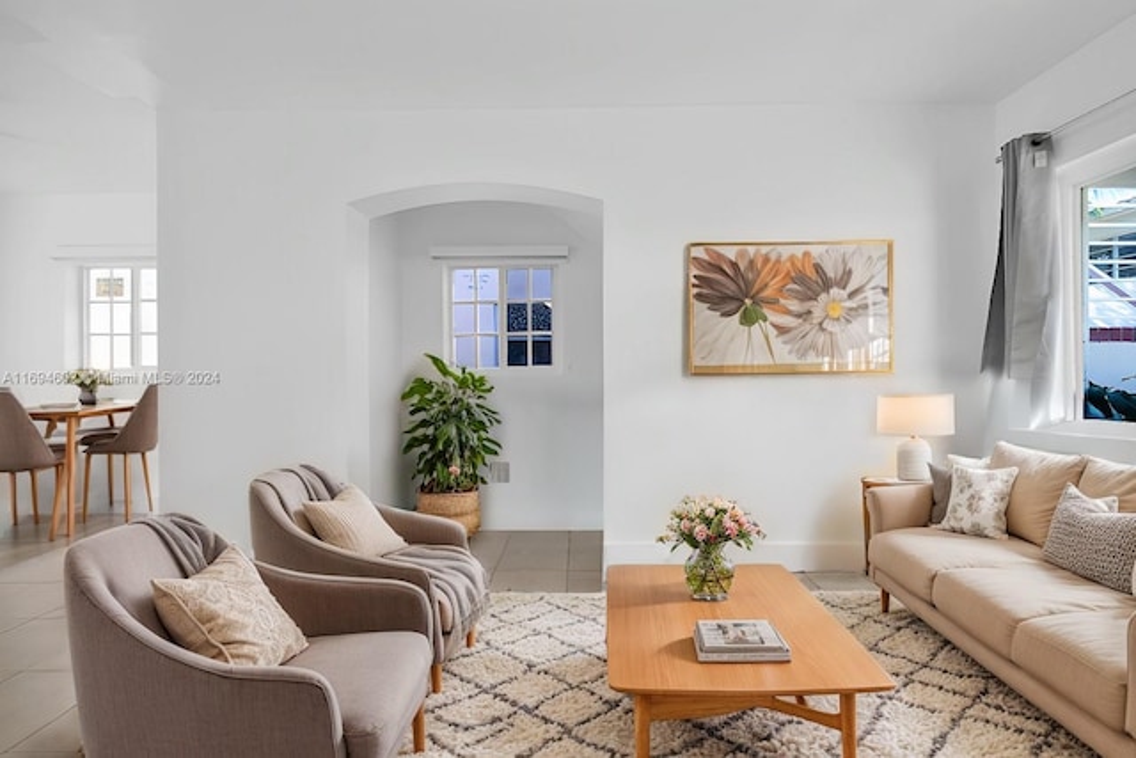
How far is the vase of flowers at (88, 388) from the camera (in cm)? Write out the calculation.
Edges: (67, 382), (111, 382)
Real size ≈ 34.2 cm
Size in the image = 111 - 67 = 44 px
Focal length ≈ 780 px
Distance from the camera = focal length * real size / size in the image = 780 * 34.2 / 44 = 606.3 cm
